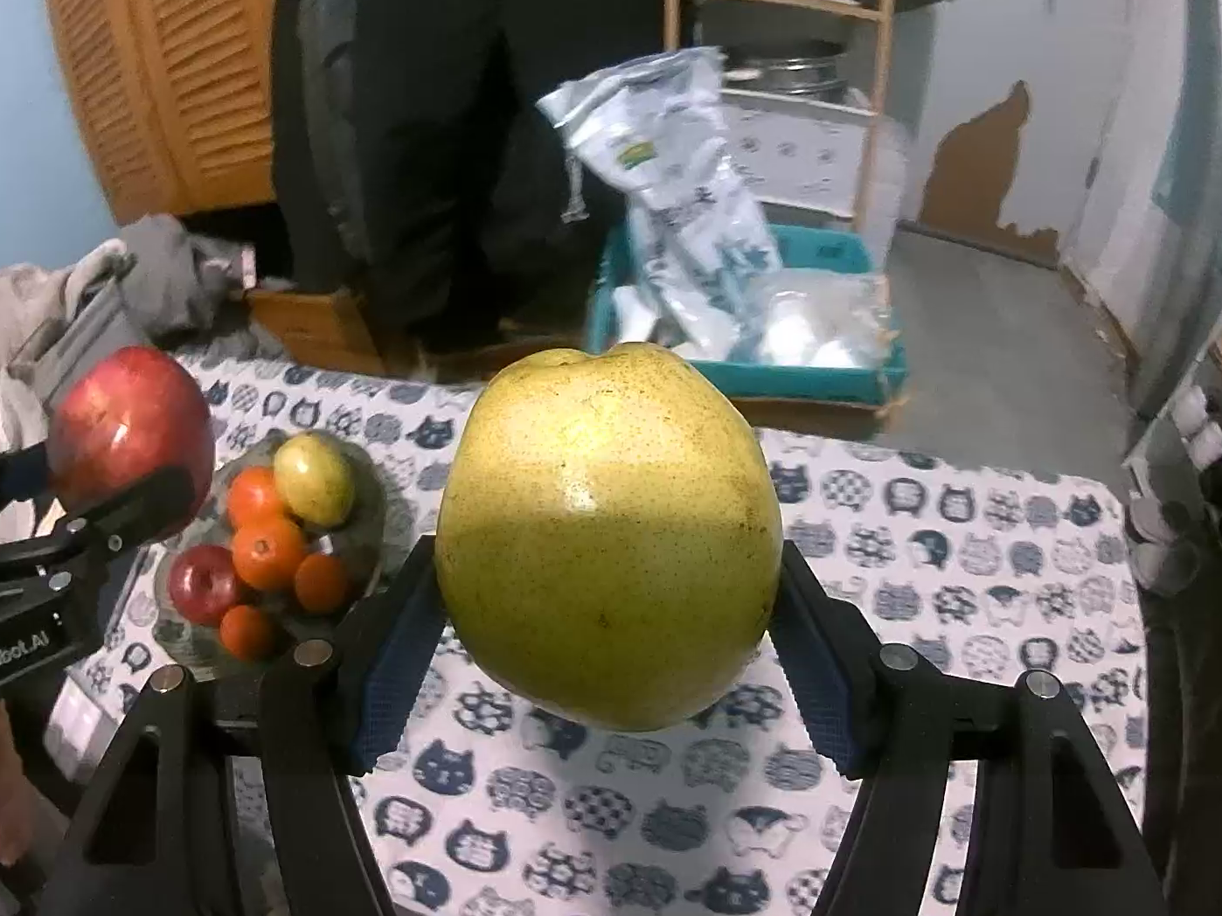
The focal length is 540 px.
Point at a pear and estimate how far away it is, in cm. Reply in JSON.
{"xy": [608, 536], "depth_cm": 7.9}
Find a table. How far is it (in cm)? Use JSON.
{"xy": [934, 572], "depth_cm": 36.0}
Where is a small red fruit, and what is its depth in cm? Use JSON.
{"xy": [204, 585], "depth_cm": 32.1}
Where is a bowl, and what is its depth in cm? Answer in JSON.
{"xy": [364, 536], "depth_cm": 40.7}
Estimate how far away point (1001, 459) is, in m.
0.860
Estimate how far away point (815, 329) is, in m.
0.560
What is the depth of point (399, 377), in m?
1.017
